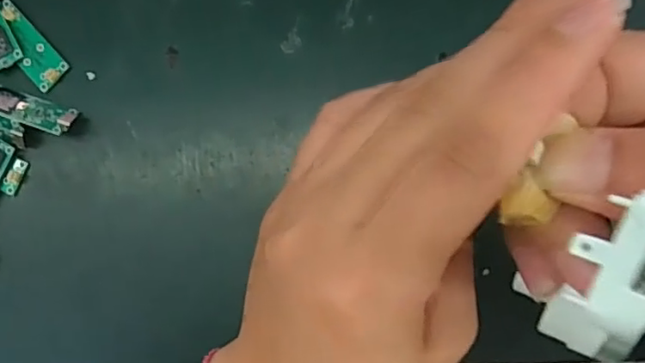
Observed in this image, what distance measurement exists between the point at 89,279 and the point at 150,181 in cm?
6.0

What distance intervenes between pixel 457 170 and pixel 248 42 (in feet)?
0.580

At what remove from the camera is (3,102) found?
26.9 centimetres

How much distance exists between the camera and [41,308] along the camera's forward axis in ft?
0.903

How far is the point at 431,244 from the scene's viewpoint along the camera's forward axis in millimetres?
133

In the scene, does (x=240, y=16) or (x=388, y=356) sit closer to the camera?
(x=388, y=356)

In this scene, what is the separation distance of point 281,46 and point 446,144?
0.542 feet

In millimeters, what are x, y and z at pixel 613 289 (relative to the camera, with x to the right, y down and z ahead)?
(47, 18, 105)

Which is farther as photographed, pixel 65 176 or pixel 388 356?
pixel 65 176

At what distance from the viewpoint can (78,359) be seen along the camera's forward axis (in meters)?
0.273

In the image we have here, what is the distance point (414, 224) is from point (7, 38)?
23.9 centimetres

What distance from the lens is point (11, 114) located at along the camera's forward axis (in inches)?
10.44

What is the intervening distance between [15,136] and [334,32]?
16.2 centimetres

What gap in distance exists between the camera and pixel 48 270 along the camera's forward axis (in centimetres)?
27.7

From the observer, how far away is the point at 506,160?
129mm

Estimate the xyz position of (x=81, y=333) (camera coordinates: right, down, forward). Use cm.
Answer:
(-12.3, 7.7, 27.4)

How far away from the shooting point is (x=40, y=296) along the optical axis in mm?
276

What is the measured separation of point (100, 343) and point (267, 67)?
15.9 centimetres

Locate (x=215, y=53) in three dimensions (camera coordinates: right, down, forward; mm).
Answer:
(-53, -60, 281)

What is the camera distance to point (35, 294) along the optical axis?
27.6 centimetres
